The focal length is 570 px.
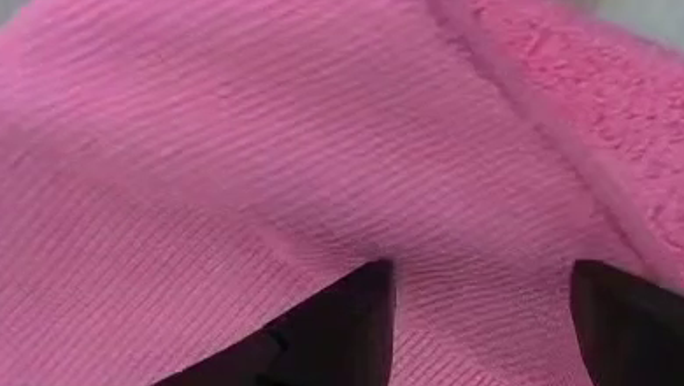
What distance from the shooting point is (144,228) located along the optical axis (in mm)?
127

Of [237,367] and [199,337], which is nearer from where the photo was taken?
[237,367]

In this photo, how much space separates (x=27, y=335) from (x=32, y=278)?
13 millimetres

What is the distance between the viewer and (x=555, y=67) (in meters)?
0.112

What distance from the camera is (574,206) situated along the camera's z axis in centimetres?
11.7

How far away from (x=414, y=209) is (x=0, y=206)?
86 millimetres

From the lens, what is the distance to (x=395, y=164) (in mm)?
119

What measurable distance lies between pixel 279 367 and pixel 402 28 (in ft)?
0.240

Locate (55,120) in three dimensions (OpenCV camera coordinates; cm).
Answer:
(-5.7, -1.5, 12.2)

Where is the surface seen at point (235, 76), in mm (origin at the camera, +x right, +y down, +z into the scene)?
(-21, -24, 119)

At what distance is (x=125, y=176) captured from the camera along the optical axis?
0.406 ft

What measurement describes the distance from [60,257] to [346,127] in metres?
0.067

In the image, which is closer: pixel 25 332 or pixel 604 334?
pixel 604 334

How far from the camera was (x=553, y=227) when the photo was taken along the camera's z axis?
118 millimetres

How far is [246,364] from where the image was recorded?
2.56 inches

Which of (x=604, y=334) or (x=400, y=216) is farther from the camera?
(x=400, y=216)

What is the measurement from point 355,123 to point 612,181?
0.056m

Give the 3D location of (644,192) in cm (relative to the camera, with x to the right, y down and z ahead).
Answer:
(6.5, 0.0, 11.4)

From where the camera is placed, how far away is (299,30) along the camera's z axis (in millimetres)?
115

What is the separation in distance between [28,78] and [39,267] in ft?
0.131

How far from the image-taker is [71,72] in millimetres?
121
